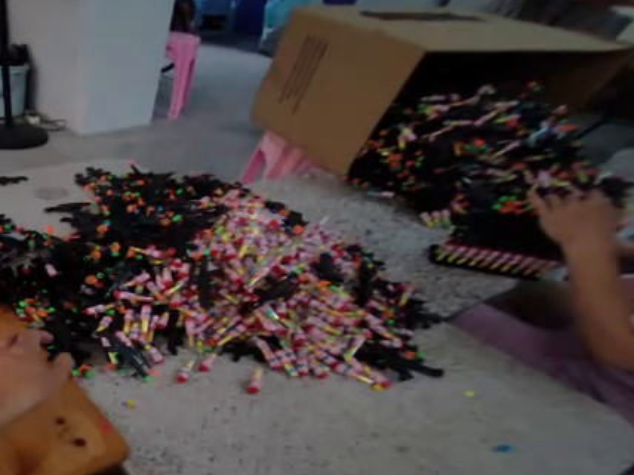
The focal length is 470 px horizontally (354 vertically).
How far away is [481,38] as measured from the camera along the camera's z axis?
139.8 centimetres

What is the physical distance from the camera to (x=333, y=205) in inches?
51.10

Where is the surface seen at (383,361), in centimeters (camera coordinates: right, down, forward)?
(10.0, 23.2, 76.6)

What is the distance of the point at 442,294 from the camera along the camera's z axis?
40.58 inches

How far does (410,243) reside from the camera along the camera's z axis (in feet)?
3.957

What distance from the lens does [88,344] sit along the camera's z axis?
56.0 centimetres

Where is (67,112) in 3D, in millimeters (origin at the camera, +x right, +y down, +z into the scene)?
(-1371, -1030, 2829)

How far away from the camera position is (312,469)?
0.533 m

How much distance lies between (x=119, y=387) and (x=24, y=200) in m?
0.681

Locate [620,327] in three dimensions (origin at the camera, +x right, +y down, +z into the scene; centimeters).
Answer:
(40.2, 19.2, 93.7)

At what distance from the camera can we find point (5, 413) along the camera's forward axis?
1.058 ft

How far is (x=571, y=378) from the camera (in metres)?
1.031

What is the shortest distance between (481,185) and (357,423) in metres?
0.870

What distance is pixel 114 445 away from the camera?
1.422ft

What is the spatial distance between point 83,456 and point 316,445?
0.286 metres
